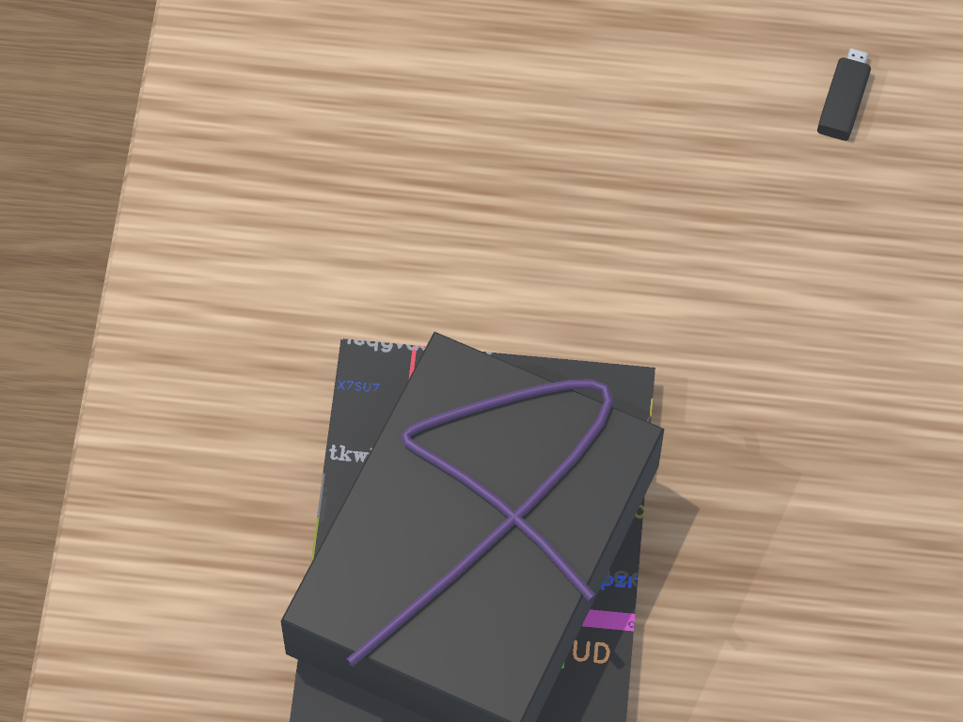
What's the camera depth reading for the plug at (844, 95) in centimeters? Approximately 121.7 cm.
What's the camera depth reading for the box at (437, 520) in centimeters? Approximately 108.9 cm.
What's the camera depth reading for pixel (756, 36) in centimeters? Approximately 123.8 cm.
